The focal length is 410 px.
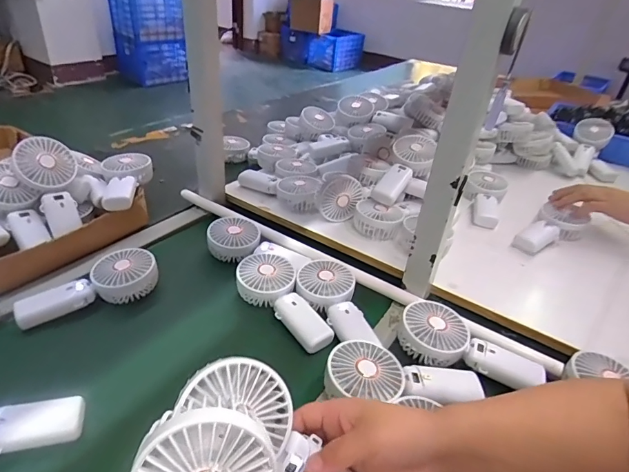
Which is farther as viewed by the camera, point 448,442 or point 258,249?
point 258,249

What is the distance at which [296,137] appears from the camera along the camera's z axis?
1.052 metres

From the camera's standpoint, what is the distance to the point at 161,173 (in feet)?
2.975

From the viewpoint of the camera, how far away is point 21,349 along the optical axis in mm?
525

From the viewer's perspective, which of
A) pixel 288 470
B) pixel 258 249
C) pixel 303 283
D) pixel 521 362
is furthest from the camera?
pixel 258 249

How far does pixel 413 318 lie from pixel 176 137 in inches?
32.20

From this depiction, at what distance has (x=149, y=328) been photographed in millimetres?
591

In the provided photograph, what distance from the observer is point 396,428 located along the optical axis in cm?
32.1

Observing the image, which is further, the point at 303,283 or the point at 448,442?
the point at 303,283

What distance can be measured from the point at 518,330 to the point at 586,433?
0.805 feet

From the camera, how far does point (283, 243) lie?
28.02 inches

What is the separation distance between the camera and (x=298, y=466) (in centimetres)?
32.8

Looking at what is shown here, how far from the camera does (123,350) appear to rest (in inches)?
22.31

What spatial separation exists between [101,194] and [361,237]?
0.452m

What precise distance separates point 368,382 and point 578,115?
1036 millimetres

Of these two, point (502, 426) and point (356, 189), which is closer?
point (502, 426)

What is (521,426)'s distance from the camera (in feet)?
1.145

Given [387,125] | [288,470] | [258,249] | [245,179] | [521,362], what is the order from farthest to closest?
[387,125] → [245,179] → [258,249] → [521,362] → [288,470]

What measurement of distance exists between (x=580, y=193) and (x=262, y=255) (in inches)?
23.11

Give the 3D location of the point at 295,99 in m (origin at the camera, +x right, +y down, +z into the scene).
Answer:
(-0.065, -0.466, 1.410)

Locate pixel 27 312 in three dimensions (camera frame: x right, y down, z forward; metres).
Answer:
(-0.372, 0.100, 0.536)

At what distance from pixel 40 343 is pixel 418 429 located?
1.595ft

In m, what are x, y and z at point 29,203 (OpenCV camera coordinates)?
(-0.446, -0.050, 0.646)
